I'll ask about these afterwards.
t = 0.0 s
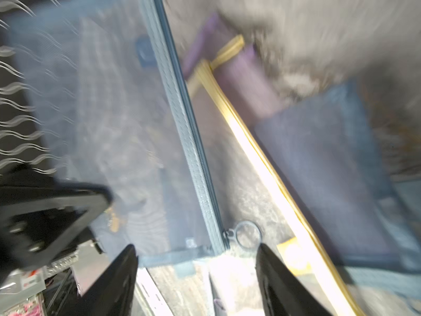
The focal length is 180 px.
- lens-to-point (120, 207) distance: 16.7 cm.
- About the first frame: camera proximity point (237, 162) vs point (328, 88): Point (328, 88).
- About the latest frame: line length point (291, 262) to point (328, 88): 14.0 cm.
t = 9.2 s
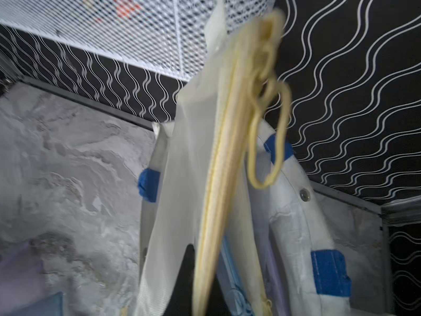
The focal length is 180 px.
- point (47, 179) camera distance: 42.1 cm.
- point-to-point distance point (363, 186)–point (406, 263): 17.2 cm.
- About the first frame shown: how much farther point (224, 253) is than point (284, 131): 5.5 cm.
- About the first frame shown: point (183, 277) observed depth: 26.7 cm.
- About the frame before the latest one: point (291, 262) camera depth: 16.6 cm.
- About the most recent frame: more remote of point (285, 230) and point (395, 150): Point (395, 150).
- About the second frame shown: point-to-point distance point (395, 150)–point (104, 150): 63.3 cm.
